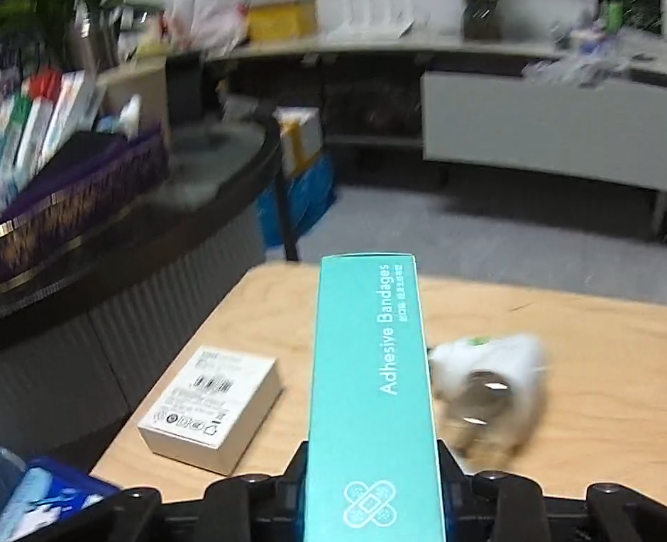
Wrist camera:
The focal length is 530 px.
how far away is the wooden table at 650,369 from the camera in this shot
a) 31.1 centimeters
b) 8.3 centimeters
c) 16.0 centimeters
a
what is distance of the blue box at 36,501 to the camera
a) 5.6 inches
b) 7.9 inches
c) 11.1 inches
a
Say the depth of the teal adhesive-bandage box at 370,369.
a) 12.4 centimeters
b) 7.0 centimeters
a
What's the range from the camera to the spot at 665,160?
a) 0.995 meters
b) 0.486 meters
a
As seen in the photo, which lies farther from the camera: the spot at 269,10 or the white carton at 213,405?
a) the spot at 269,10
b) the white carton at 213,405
a
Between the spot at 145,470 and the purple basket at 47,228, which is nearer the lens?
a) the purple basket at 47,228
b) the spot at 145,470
b
